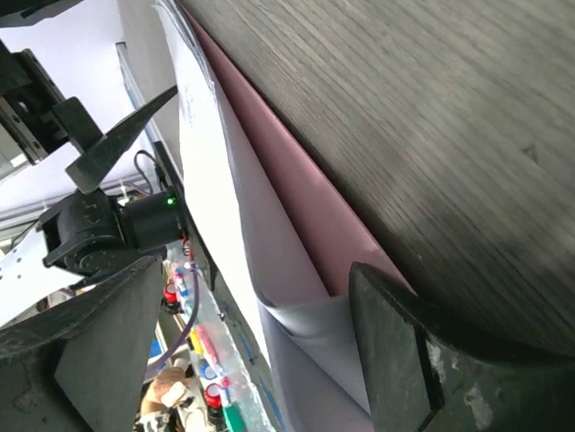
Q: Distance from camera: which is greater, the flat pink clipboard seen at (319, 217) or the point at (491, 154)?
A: the flat pink clipboard seen at (319, 217)
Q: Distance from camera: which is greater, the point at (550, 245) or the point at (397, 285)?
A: the point at (397, 285)
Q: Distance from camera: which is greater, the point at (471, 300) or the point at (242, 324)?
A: the point at (242, 324)
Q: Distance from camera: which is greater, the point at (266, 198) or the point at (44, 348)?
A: the point at (266, 198)
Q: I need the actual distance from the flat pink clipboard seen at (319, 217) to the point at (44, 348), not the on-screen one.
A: 120 mm
